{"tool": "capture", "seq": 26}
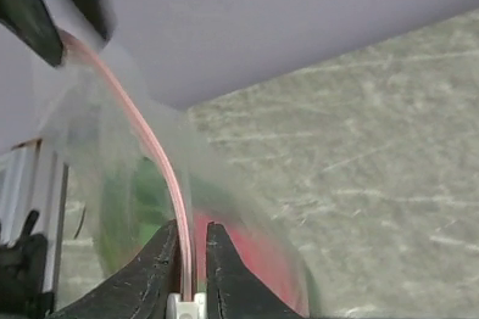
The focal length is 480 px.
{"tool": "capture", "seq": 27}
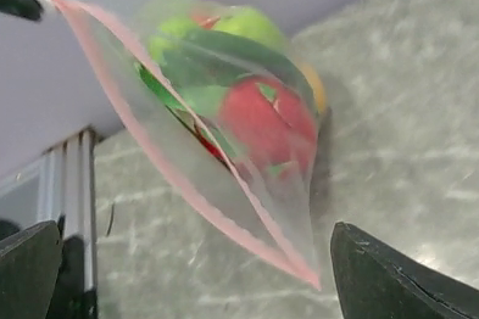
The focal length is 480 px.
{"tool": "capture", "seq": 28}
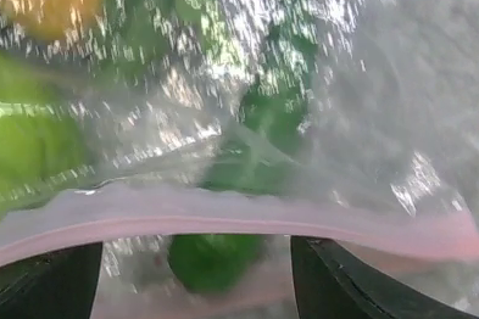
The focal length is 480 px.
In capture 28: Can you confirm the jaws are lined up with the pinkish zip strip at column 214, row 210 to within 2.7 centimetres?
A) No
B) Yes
B
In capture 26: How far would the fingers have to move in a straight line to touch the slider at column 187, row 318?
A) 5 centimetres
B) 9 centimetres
A
